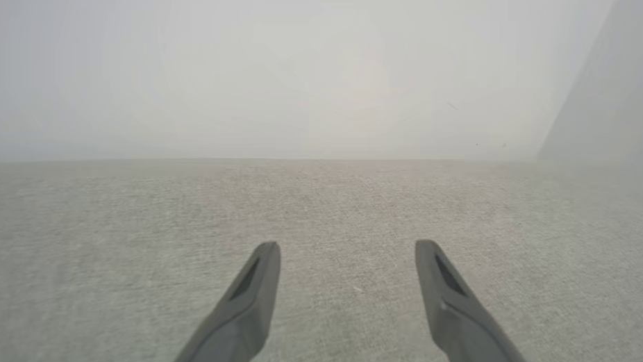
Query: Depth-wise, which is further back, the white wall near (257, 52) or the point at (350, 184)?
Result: The white wall near (257, 52) lies farther out.
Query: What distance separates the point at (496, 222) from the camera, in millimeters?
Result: It's 237 mm away.
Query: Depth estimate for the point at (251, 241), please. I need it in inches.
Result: Its depth is about 8.2 in.
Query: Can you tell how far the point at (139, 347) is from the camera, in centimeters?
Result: About 14.9 cm from the camera.
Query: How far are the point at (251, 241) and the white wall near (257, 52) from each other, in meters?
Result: About 0.271 m, straight-line.
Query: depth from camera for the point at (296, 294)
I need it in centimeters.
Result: It's roughly 17.6 cm from the lens.
